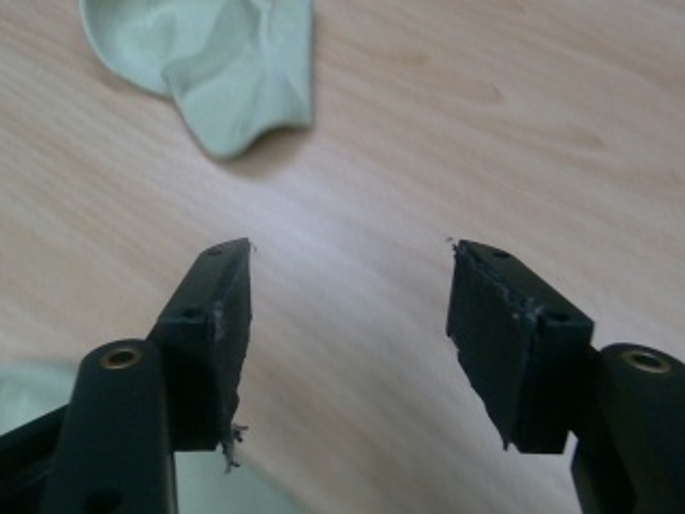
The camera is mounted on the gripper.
(1) whats closer to the camera the folded sock @ (217, 58) or the flat sock @ (13, 397)
Solution: the flat sock
(2) Tell me the distance from the viewpoint to the spot at (135, 144). Use cm. Round it.
Solution: around 21 cm
(3) In this picture, how far from the camera is the spot at (108, 39)? Use cm. Round it.
Solution: around 23 cm
(4) For this image, determine the depth of the spot at (568, 296). Use cm. Round it.
Solution: around 19 cm
(5) What's the straight distance from the flat sock @ (13, 397) over to the folded sock @ (217, 58)? Use cm. Round it.
Solution: around 17 cm
(6) What's the distance to the spot at (527, 43) from the camera position? Use cm. Round it.
Solution: around 25 cm
(7) the depth at the spot at (660, 217)? Use cm. Round it.
Solution: around 21 cm
